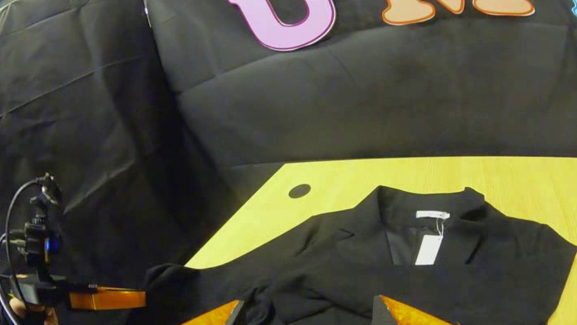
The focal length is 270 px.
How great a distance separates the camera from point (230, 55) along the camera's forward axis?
782mm

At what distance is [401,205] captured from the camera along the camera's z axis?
0.408 meters

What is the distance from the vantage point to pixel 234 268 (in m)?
0.416

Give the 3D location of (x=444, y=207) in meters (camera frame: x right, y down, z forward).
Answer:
(0.236, 0.067, 0.355)

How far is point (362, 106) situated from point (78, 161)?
0.810 meters

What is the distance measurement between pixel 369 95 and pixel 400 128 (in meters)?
0.112

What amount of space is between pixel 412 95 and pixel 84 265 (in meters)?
1.001

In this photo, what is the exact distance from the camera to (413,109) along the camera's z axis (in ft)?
1.811

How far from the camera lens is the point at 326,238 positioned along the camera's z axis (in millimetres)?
412

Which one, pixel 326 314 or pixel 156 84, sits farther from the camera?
pixel 156 84

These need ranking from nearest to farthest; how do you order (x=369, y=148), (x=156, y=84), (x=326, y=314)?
(x=326, y=314)
(x=369, y=148)
(x=156, y=84)

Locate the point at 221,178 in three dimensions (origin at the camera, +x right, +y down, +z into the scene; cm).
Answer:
(-27.7, 6.7, 109.7)

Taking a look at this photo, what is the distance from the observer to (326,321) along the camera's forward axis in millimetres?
264

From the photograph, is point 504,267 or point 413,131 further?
point 413,131

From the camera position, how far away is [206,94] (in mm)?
920

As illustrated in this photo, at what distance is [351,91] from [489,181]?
0.388 m

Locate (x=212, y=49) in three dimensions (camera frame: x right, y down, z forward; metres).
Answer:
(-0.249, -0.441, 0.811)

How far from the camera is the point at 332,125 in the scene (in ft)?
2.302

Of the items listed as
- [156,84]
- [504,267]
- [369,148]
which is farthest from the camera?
[156,84]

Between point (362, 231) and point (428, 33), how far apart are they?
0.468 m

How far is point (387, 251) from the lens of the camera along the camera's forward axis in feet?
1.123

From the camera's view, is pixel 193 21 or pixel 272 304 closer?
pixel 272 304

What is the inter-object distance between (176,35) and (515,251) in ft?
3.796
